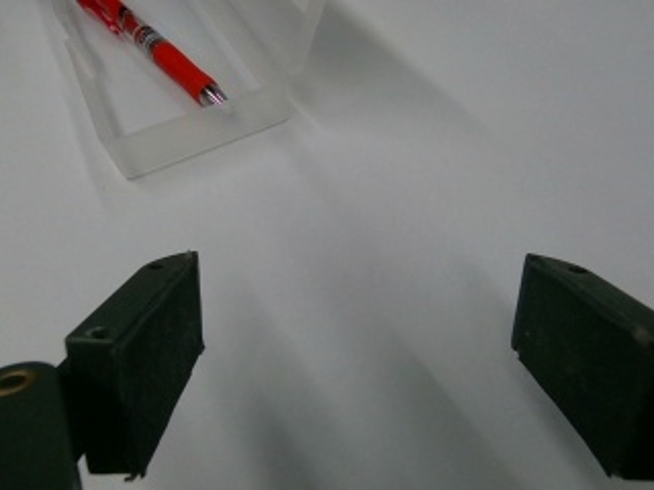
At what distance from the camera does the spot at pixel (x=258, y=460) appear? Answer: About 112 millimeters.
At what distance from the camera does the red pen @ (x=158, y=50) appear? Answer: About 191 millimeters.
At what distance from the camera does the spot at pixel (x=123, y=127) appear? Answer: About 181 millimeters.
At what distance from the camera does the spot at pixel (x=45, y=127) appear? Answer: About 182 millimeters.
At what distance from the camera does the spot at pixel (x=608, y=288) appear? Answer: About 79 millimeters.
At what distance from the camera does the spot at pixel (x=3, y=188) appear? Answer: About 164 millimeters.
